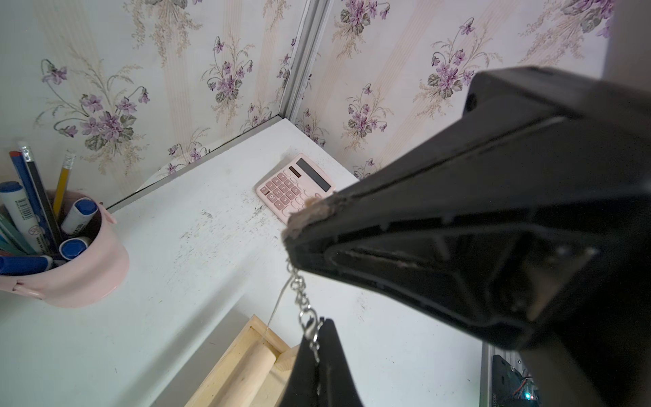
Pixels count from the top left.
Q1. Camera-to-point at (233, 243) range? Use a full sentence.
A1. From the look of it, the point at (233, 243) is 41.3 centimetres from the camera.

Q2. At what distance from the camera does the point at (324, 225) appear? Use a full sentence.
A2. The camera sees the point at (324, 225) at a depth of 6.6 centimetres.

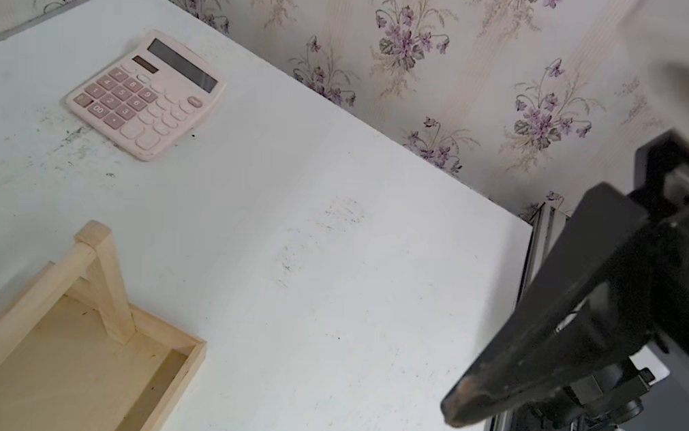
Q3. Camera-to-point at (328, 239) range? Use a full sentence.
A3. From the look of it, the point at (328, 239) is 56.8 centimetres from the camera.

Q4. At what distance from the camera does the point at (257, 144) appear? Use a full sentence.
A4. The camera sees the point at (257, 144) at a depth of 62.6 centimetres.

